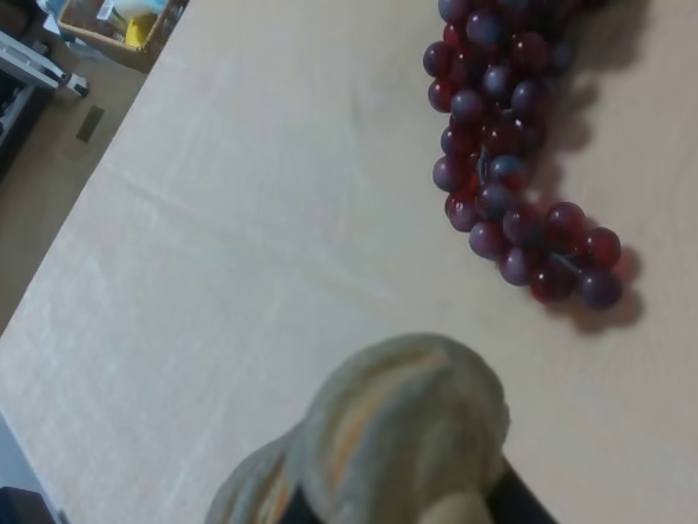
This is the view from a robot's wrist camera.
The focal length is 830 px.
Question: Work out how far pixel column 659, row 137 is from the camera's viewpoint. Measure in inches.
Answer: 15.1 inches

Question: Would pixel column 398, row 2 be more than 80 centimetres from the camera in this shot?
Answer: no

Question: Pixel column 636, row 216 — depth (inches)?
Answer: 14.7 inches

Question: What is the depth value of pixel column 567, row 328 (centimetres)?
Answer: 37.3 centimetres

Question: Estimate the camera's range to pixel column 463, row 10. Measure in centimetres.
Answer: 42.2 centimetres

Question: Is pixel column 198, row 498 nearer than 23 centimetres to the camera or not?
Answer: no

